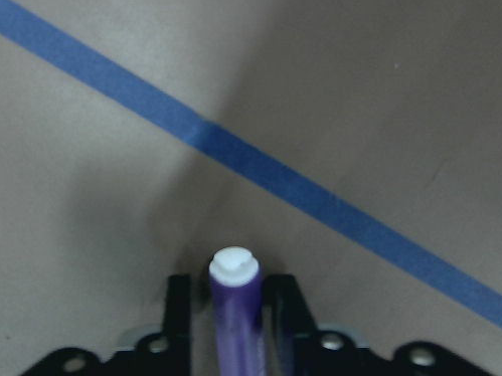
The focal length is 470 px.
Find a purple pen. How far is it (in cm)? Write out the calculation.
Position in the image: (235, 275)
Edges: (214, 313), (260, 310)
Size in pixels = √((260 - 214)² + (313 - 310)²) = 46 px
Physical size ≈ 1.4 cm
Depth = focal length · physical size / size in pixels = 470 · 1.4 / 46 = 14.3 cm
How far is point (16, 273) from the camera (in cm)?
15.4
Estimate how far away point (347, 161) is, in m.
0.141
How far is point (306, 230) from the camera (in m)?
0.149
